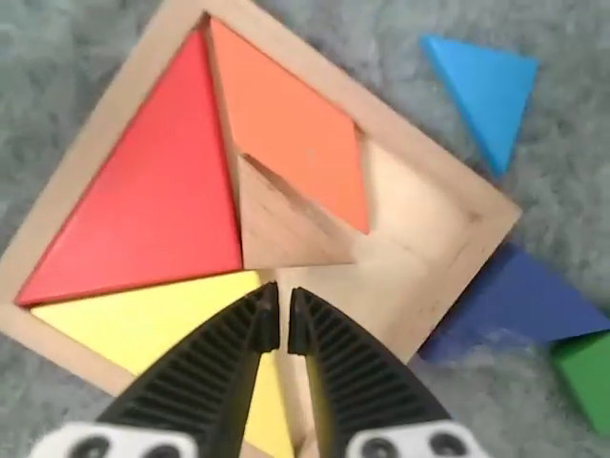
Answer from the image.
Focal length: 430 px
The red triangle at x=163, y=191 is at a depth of 13.2 cm.
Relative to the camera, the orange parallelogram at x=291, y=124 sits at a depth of 13.2 cm.
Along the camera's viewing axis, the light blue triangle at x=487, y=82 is 12.8 cm out.
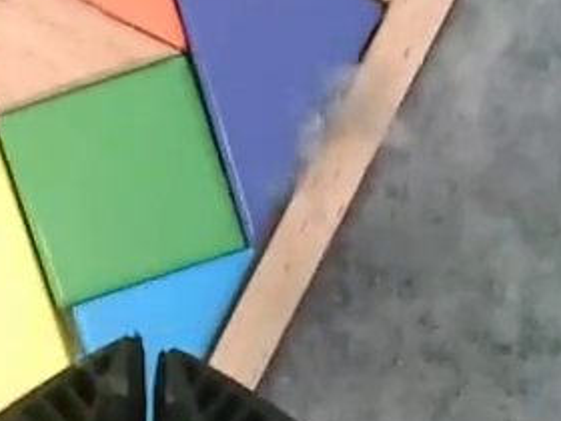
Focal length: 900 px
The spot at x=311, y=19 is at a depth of 16.3 cm.
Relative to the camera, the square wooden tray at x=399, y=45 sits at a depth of 16.4 cm.
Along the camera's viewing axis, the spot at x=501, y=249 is 17.3 cm out.
